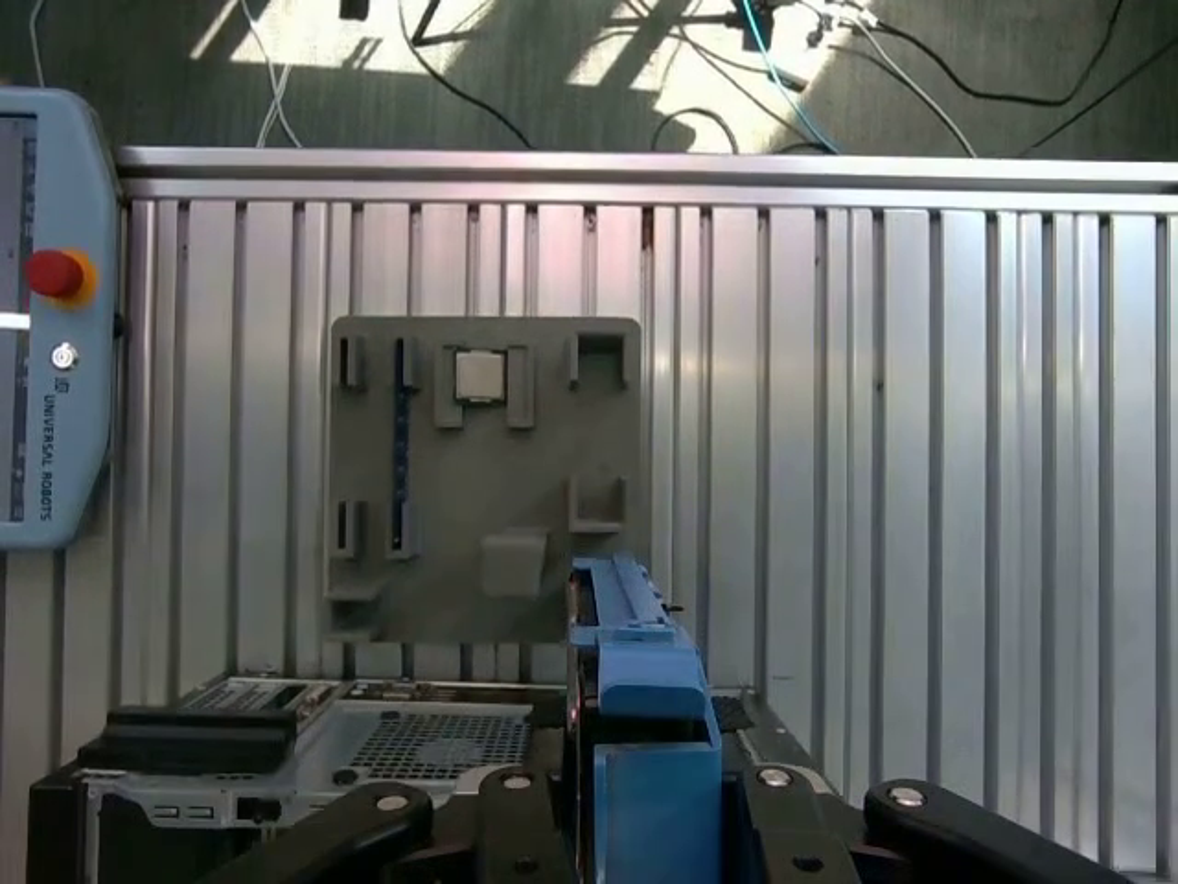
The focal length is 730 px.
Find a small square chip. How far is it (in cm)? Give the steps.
Location: (483, 372)
Edges: (480, 350), (480, 402)
Apparent size = 402 - 350 = 52 px
Real size ≈ 3.4 cm
Distance from the camera = focal length · real size / apparent size = 730 · 3.4 / 52 = 47.7 cm
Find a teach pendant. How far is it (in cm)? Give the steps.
Location: (46, 315)
Edges: (59, 91), (59, 547)
Apparent size = 547 - 91 = 456 px
Real size ≈ 29.3 cm
Distance from the camera = focal length · real size / apparent size = 730 · 29.3 / 456 = 46.9 cm
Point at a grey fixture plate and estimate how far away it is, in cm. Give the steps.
Location: (545, 461)
Edges: (485, 644), (487, 318)
Apparent size = √((487 - 485)² + (644 - 318)²) = 326 px
Real size ≈ 21.8 cm
Distance from the camera = focal length · real size / apparent size = 730 · 21.8 / 326 = 48.8 cm
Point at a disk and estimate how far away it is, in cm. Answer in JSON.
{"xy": [635, 709], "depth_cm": 12.7}
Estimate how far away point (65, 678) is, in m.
0.49
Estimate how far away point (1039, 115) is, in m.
1.37
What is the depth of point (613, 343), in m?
0.48
